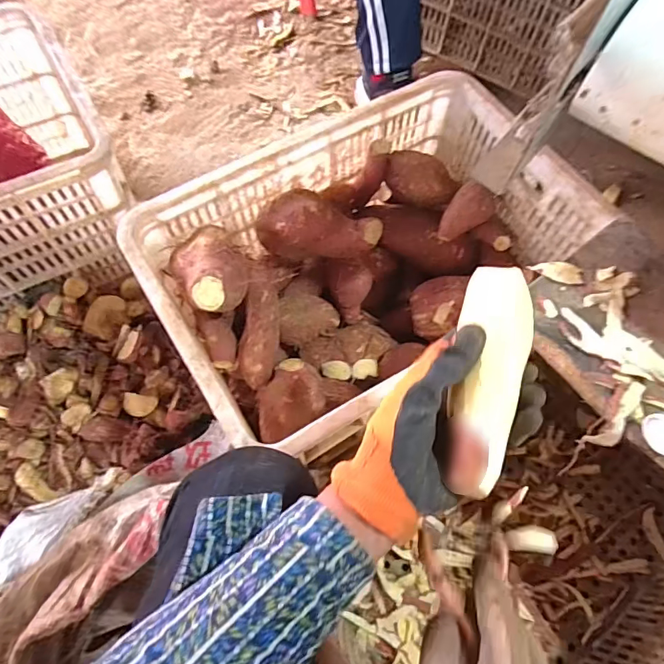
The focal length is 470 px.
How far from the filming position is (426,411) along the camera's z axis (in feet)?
0.935

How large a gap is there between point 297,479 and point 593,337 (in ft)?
1.134

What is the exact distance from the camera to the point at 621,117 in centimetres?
39.8

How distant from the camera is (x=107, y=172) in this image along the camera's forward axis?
25.49 inches

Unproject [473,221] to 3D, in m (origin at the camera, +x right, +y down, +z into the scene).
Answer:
(0.209, -0.164, 0.688)

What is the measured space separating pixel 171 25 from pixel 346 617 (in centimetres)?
130.2

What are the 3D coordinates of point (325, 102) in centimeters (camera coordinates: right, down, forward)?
(-1.4, -49.8, 101.3)

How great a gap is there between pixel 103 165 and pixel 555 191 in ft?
1.999

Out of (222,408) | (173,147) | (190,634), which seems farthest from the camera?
(173,147)

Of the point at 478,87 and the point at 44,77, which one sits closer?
the point at 478,87

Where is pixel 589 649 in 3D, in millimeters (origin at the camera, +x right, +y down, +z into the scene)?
(335, 414, 608)

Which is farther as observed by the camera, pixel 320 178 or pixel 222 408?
pixel 320 178

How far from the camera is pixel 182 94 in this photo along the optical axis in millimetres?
1030

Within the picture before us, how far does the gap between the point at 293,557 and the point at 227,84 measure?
3.480 ft

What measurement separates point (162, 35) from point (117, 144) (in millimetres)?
358

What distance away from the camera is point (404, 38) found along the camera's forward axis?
2.805ft

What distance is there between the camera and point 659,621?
1.854 ft

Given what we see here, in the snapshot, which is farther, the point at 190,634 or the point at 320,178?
the point at 320,178

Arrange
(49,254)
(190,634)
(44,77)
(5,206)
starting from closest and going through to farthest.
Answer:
(190,634), (5,206), (49,254), (44,77)

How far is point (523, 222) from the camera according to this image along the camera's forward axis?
2.299ft

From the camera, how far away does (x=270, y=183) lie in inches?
25.51

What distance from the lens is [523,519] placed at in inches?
26.53

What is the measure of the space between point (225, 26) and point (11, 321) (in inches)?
34.29
